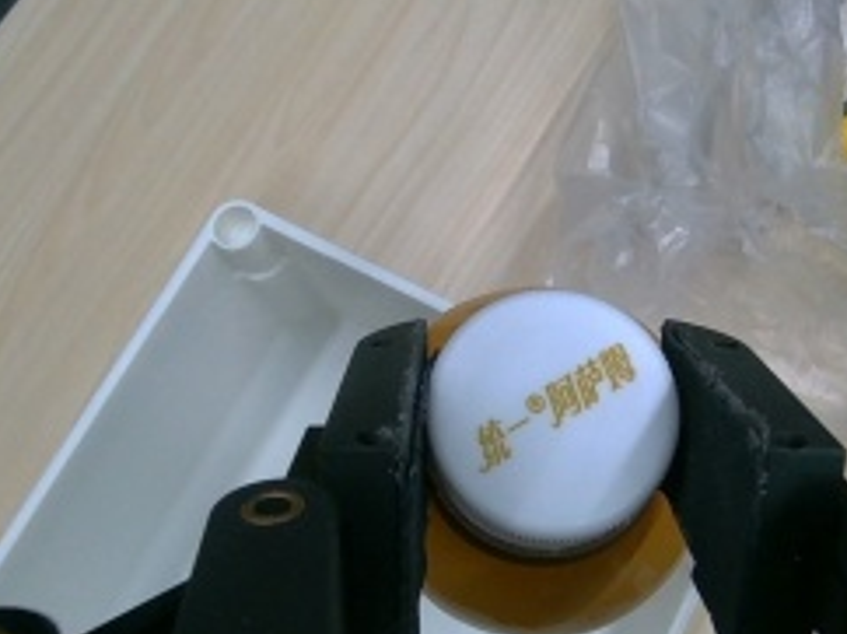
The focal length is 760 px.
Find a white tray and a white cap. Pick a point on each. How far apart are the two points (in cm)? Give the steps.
White tray: pixel (225, 380), depth ≈ 31.4 cm
White cap: pixel (554, 415), depth ≈ 9.2 cm
Difference across the image ≈ 11.4 cm
Depth difference = 31.4 - 9.2 = 22.2 cm
Straight-line distance = √(difference across the image² + depth difference²) = √(11.4² + 22.2²) = 25.0 cm
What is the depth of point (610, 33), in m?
0.364
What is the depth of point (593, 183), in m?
0.280
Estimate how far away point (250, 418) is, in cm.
32.8
